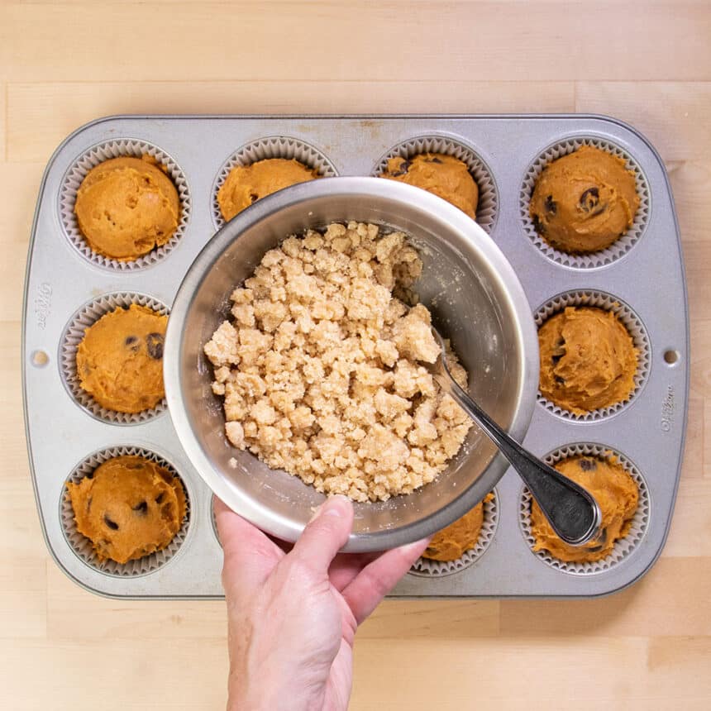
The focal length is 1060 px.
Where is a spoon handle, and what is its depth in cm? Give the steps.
Position in the image: (537, 477)
Opposite edges: (438, 373), (594, 536)
Size in pixels = sqrt((594 - 438)^2 + (536 - 373)^2) = 226 px
Actual size: about 10.0 cm
Distance from the camera = focal length * actual size / size in pixels = 1060 * 10.0 / 226 = 46.9 cm
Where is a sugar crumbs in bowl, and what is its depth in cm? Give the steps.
Position in the image: (338, 366)
Opposite edges: (288, 237), (388, 498)
Size in pixels = sqrt((388 - 288)^2 + (498 - 237)^2) = 280 px
Actual size: about 13.6 cm
Distance from the camera = focal length * actual size / size in pixels = 1060 * 13.6 / 280 = 51.5 cm
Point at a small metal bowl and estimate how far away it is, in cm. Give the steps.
Position in the image: (455, 309)
Opposite edges: (170, 412), (524, 299)
Size in pixels = sqrt((524 - 170)^2 + (412 - 299)^2) = 372 px
Actual size: about 17.5 cm
Distance from the camera = focal length * actual size / size in pixels = 1060 * 17.5 / 372 = 49.9 cm
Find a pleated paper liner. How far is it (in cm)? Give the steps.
Position in the image: (614, 246)
Opposite edges: (551, 145), (616, 260)
Size in pixels = sqrt((616 - 551)^2 + (260 - 145)^2) = 132 px
Actual size: about 7.4 cm
Distance from the camera = focal length * actual size / size in pixels = 1060 * 7.4 / 132 = 59.4 cm
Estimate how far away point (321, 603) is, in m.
0.48
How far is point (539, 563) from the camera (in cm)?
59.6
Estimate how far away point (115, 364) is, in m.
0.58
